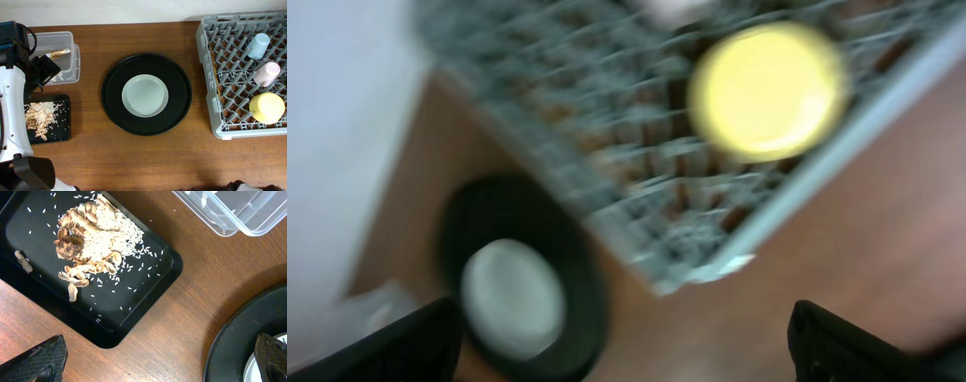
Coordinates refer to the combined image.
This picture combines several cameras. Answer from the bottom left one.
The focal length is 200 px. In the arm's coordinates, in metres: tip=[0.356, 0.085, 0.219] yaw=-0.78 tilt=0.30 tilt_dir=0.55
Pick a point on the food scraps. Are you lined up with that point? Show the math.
Food scraps: at (93, 236)
Going straight down, the gripper lands at: (152, 273)
Gap right in the picture ≈ -0.089 m
Gap up in the picture ≈ 0.058 m
Picture right, in the arm's axes = (cos(yaw), sin(yaw)) = (cos(-0.78), sin(-0.78)) = (0.711, -0.703)
Picture up, in the arm's axes = (-sin(yaw), cos(yaw)) = (0.703, 0.711)
Move = gap right × picture right + gap up × picture up = -0.089 × (0.711, -0.703) + 0.058 × (0.703, 0.711) = (-0.023, 0.104) m
Goal = tip + move = (0.356, 0.085) + (-0.023, 0.104) = (0.333, 0.189) m
Distance to move = √((-0.023)² + 0.104²) = 0.107 m
Lined up (within 0.02 m)? 0.107 ≥ 0.02, so no
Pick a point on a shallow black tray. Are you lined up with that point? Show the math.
Shallow black tray: at (18, 204)
Going straight down, the gripper lands at: (152, 273)
Gap right in the picture ≈ -0.197 m
Gap up in the picture ≈ 0.106 m
Picture right, in the arm's axes = (cos(yaw), sin(yaw)) = (cos(-0.78), sin(-0.78)) = (0.711, -0.703)
Picture up, in the arm's axes = (-sin(yaw), cos(yaw)) = (0.703, 0.711)
Move = gap right × picture right + gap up × picture up = -0.197 × (0.711, -0.703) + 0.106 × (0.703, 0.711) = (-0.066, 0.214) m
Goal = tip + move = (0.356, 0.085) + (-0.066, 0.214) = (0.290, 0.299) m
Distance to move = √((-0.066)² + 0.214²) = 0.224 m
Lined up (within 0.02 m)? 0.224 ≥ 0.02, so no
